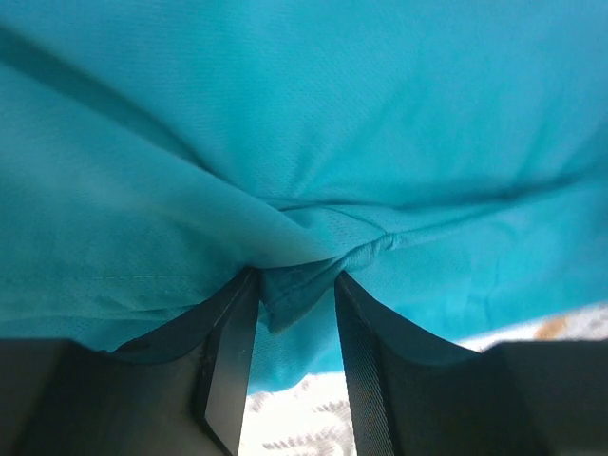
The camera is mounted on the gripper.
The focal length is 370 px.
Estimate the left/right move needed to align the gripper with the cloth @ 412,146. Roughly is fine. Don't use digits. Right: five centimetres.
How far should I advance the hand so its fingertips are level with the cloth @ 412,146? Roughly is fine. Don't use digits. Four centimetres.
